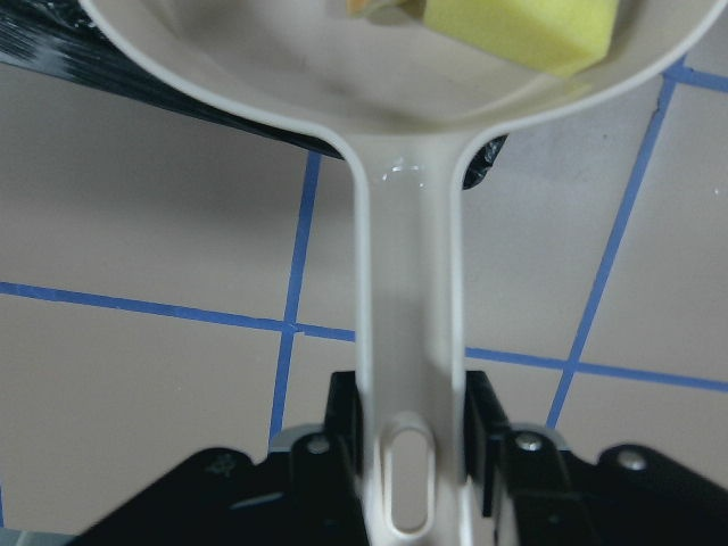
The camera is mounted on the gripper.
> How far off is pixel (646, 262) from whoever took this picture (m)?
Approx. 0.415 metres
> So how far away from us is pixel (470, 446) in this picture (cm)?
Approx. 14.2 centimetres
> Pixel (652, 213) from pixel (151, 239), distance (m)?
Approx. 0.375 metres
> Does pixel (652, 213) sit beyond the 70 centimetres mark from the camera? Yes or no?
No
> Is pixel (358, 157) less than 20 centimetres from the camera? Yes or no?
Yes
